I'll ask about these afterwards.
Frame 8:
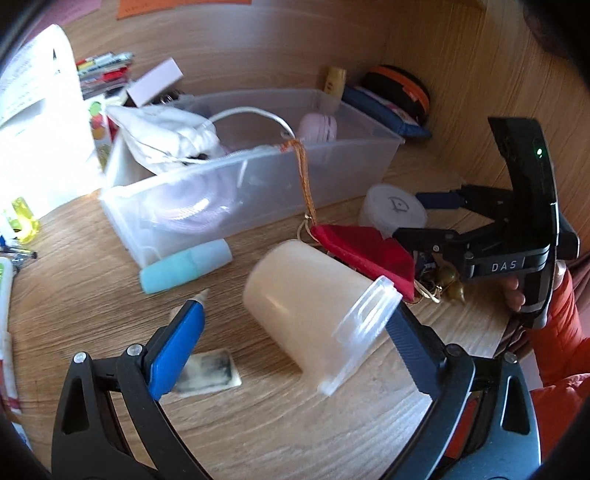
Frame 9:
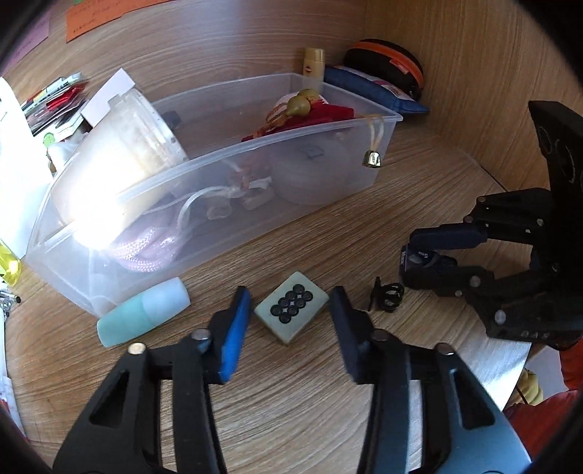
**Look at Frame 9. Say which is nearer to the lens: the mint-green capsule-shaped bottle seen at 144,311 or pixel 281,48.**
The mint-green capsule-shaped bottle seen at 144,311

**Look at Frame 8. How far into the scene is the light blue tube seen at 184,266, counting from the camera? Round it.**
14 cm

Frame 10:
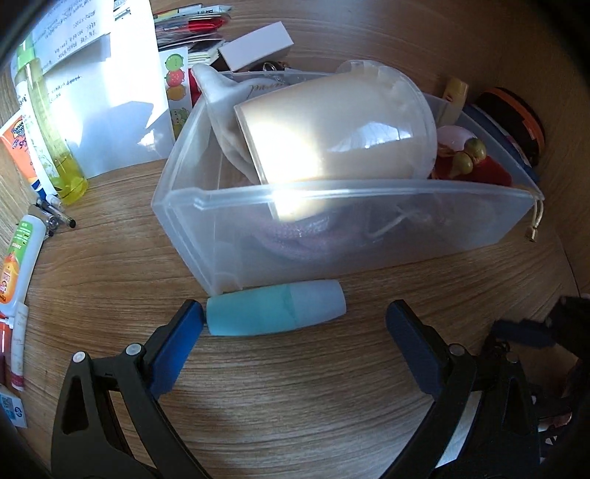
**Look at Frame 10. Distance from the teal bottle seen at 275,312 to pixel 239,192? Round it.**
7 cm

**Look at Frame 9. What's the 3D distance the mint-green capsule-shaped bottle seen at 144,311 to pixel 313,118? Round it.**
17 cm

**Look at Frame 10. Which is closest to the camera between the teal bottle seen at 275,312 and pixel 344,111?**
Pixel 344,111

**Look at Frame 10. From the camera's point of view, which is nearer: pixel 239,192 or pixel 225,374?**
Pixel 239,192

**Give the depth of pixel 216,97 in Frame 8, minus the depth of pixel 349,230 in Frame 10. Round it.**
12 cm

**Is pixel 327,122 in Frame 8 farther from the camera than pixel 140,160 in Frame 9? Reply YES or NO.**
YES

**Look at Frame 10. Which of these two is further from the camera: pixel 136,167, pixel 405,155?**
Pixel 136,167

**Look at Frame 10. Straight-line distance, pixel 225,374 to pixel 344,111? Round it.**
13 cm

